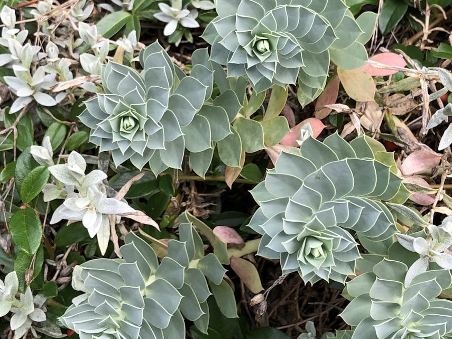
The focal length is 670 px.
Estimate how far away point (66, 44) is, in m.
0.343
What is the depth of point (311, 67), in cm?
28.4
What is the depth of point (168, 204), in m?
0.334
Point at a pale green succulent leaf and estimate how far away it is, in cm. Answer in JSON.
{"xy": [250, 134], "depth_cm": 29.3}
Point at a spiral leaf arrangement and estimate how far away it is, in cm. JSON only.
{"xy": [283, 28], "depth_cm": 26.8}
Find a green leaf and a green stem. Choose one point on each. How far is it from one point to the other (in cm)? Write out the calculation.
Green leaf: pixel (23, 167), depth ≈ 31.0 cm
Green stem: pixel (211, 179), depth ≈ 32.7 cm
Offset across the image ≈ 8.6 cm
Depth offset = 32.7 − 31.0 = 1.7 cm
Total distance = √(offset across the image² + depth offset²) = √(8.6² + 1.7²) = 8.8 cm
